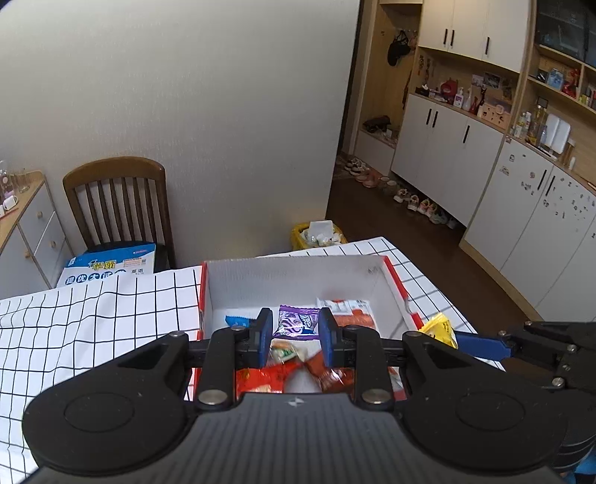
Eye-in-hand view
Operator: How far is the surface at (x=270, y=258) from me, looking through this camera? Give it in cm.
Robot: It's about 38.4 centimetres away.
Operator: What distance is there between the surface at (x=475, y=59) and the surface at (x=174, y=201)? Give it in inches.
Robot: Best guess: 84.7 inches.
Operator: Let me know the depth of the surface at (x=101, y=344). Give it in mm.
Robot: I'd estimate 344 millimetres.
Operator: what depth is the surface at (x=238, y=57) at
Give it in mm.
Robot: It's about 799 millimetres away.
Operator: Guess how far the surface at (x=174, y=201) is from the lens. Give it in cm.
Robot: It's 105.1 centimetres away.
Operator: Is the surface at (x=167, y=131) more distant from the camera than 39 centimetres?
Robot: yes
